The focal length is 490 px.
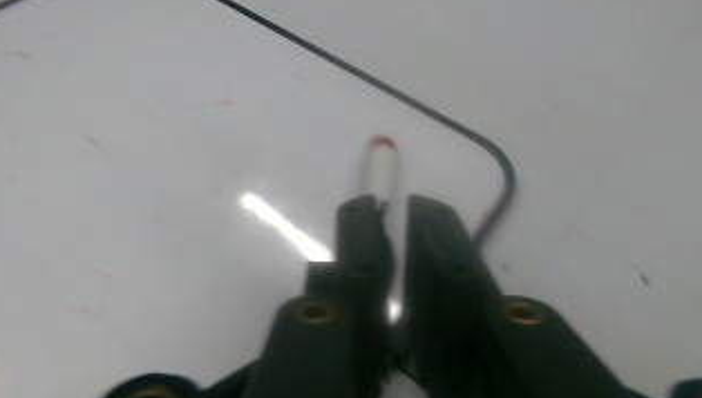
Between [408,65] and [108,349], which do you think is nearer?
[108,349]

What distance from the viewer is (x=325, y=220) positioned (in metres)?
0.146

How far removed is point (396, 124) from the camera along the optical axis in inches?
6.76

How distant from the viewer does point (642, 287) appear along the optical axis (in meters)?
0.142

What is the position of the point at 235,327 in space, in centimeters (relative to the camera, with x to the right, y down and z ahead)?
(-3.0, 3.4, 12.5)

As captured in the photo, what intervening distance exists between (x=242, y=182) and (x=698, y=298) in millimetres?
142

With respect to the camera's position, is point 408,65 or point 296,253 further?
point 408,65

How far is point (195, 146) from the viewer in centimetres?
16.0

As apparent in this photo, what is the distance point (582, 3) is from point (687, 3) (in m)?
0.053

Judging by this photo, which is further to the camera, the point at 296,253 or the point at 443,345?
the point at 296,253

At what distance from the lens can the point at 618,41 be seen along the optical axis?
8.36 inches

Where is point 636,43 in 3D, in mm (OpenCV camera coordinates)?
(124, -67, 212)

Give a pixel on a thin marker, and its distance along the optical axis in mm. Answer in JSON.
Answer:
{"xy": [378, 166], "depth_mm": 159}

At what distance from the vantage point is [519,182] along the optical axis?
6.43 inches

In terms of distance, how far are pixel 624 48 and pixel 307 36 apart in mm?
135

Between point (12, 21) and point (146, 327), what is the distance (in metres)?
0.146

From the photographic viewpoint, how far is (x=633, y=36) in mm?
215

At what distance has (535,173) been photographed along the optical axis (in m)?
0.166
